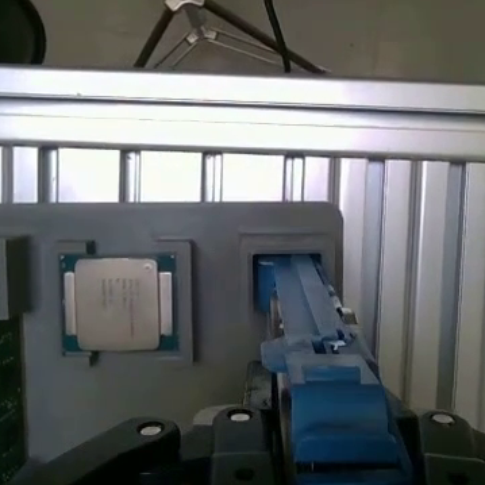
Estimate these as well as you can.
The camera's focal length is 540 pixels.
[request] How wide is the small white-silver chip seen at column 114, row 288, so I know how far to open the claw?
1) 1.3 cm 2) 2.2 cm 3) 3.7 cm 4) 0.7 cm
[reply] 3
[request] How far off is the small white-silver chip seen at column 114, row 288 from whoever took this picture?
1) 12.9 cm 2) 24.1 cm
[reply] 2
